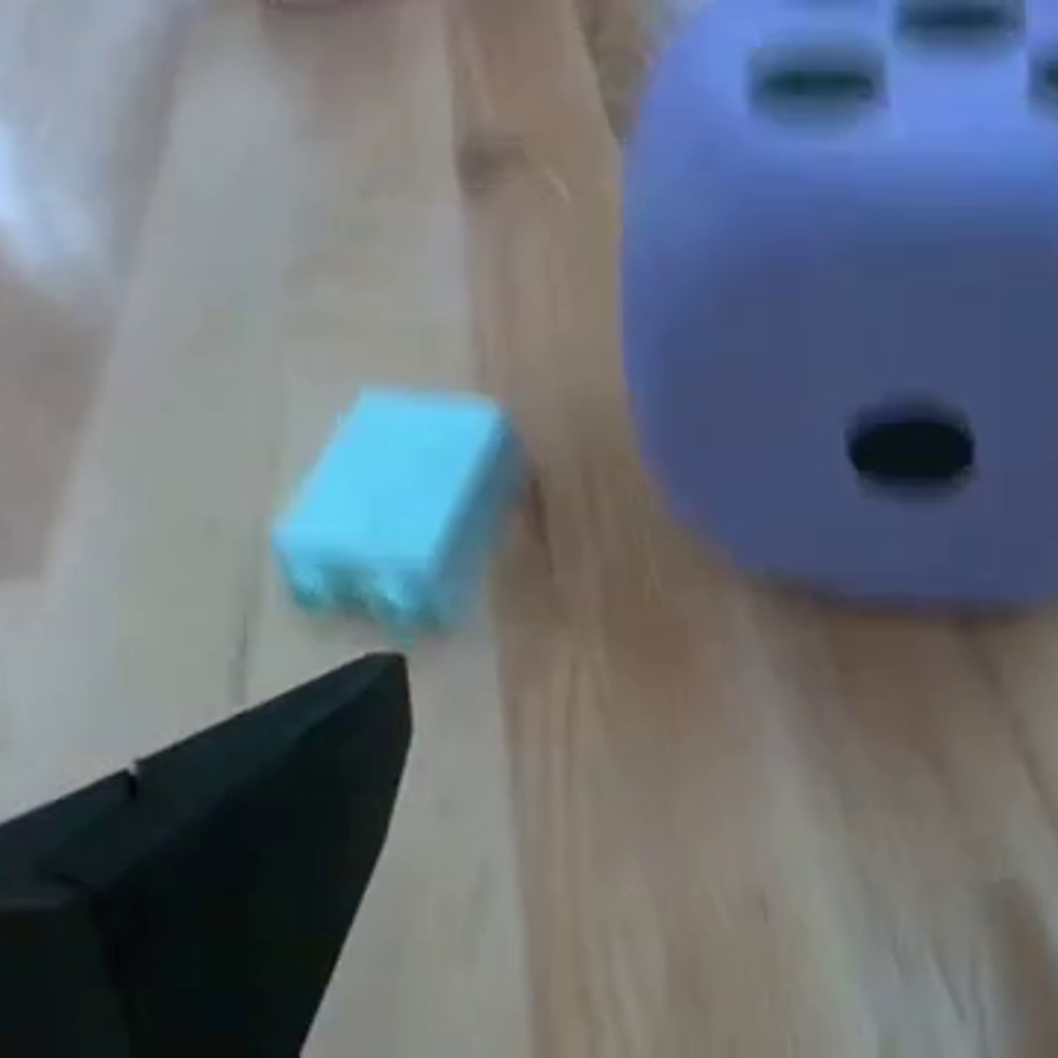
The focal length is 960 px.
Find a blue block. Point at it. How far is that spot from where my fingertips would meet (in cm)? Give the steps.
Where the fingertips would meet: pixel (767, 697), depth ≈ 10.9 cm
Blue block: pixel (386, 530), depth ≈ 16.5 cm
Forward = object depth − fingertip depth = 16.5 − 10.9 = 5.6 cm
Right of the fingertips ≈ -6.0 cm
Down from the fingertips ≈ -1.9 cm
Straight-line distance = √(forward² + right² + down²) = √(5.6² + (-6.0)² + (-1.9)²) = 8.4 cm
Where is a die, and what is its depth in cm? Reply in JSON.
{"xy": [953, 186], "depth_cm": 10.3}
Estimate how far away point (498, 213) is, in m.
0.25
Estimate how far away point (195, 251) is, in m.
0.25
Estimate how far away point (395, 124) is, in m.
0.29
